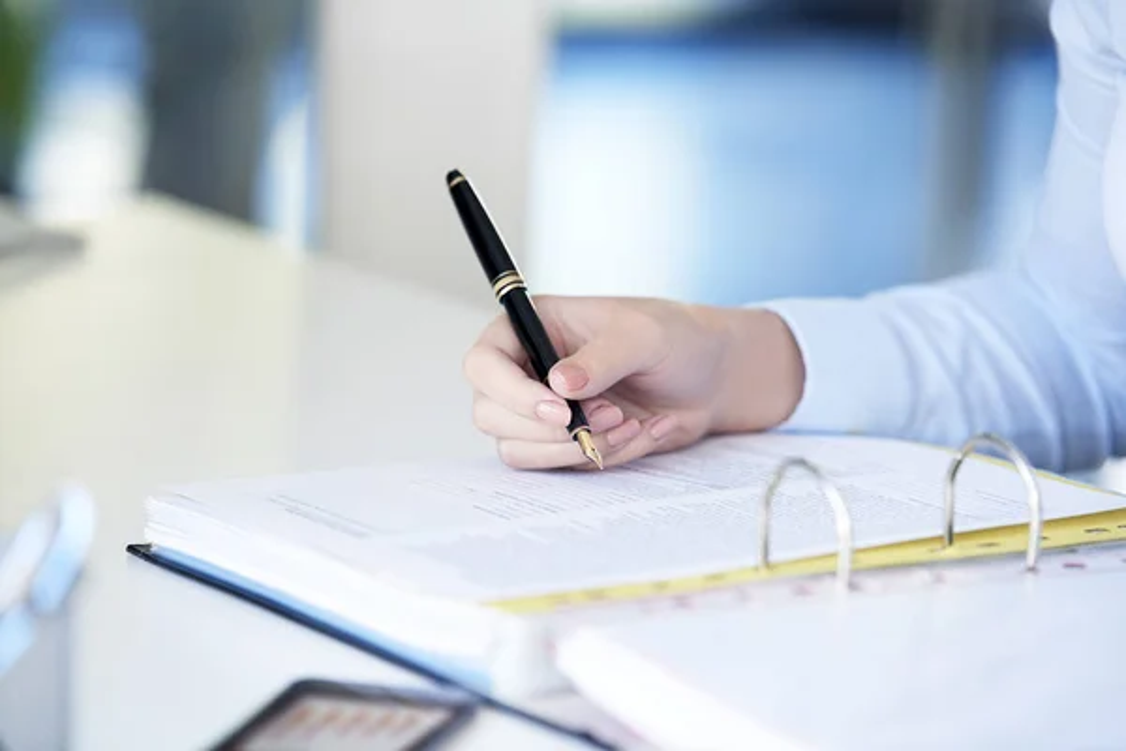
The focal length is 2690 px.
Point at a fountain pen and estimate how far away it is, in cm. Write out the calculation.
Pixel: (515, 301)
Edge pixels: (451, 173), (597, 466)
Size in the image = sqrt((597 - 451)^2 + (466 - 173)^2) = 327 px
Actual size: about 13.6 cm
Distance from the camera = focal length * actual size / size in the image = 2690 * 13.6 / 327 = 111.9 cm
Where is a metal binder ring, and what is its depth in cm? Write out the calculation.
Pixel: (1027, 487)
Edge pixels: (965, 444), (1038, 556)
Size in the image = sqrt((1038 - 965)^2 + (556 - 444)^2) = 134 px
Actual size: about 4.7 cm
Distance from the camera = focal length * actual size / size in the image = 2690 * 4.7 / 134 = 94.4 cm
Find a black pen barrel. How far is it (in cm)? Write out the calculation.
Pixel: (537, 344)
Edge pixels: (509, 291), (578, 427)
Size in the image = sqrt((578 - 509)^2 + (427 - 291)^2) = 153 px
Actual size: about 6.2 cm
Distance from the camera = focal length * actual size / size in the image = 2690 * 6.2 / 153 = 109.0 cm
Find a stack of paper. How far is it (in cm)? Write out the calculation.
Pixel: (552, 541)
Edge pixels: (162, 556), (1108, 496)
Size in the image = sqrt((1108 - 162)^2 + (556 - 496)^2) = 948 px
Actual size: about 33.9 cm
Distance from the camera = focal length * actual size / size in the image = 2690 * 33.9 / 948 = 96.2 cm
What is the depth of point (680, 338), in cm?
113.4
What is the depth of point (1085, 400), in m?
1.294
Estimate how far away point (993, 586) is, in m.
0.919
